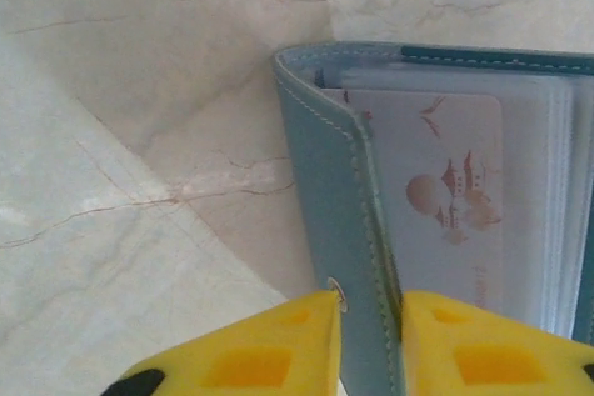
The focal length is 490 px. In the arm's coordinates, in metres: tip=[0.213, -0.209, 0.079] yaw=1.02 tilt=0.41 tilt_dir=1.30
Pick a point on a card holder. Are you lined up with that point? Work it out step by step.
Card holder: pixel (369, 266)
Going straight down, the gripper lands at: (367, 310)
Offset right in the picture ~ 0.001 m
Offset up in the picture ~ 0.009 m
Picture right, in the arm's axes = (cos(yaw), sin(yaw)) = (cos(1.02), sin(1.02)) = (0.523, 0.852)
Picture up, in the arm's axes = (-sin(yaw), cos(yaw)) = (-0.852, 0.523)
Move = offset right * picture right + offset up * picture up = 0.001 * (0.523, 0.852) + 0.009 * (-0.852, 0.523) = (-0.007, 0.006) m
Target = tip + move = (0.213, -0.209) + (-0.007, 0.006) = (0.206, -0.203) m
Length of the move = sqrt((-0.007)**2 + 0.006**2) = 0.009 m
Lined up (within 0.02 m)? 0.009 < 0.02, so yes
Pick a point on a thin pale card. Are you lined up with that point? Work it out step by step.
Thin pale card: pixel (437, 140)
Going straight down, the gripper lands at: (367, 310)
Offset right in the picture ~ 0.027 m
Offset up in the picture ~ 0.023 m
Picture right, in the arm's axes = (cos(yaw), sin(yaw)) = (cos(1.02), sin(1.02)) = (0.523, 0.852)
Picture up, in the arm's axes = (-sin(yaw), cos(yaw)) = (-0.852, 0.523)
Move = offset right * picture right + offset up * picture up = 0.027 * (0.523, 0.852) + 0.023 * (-0.852, 0.523) = (-0.005, 0.035) m
Target = tip + move = (0.213, -0.209) + (-0.005, 0.035) = (0.208, -0.174) m
Length of the move = sqrt((-0.005)**2 + 0.035**2) = 0.035 m
Lined up (within 0.02 m)? 0.035 >= 0.02, so no
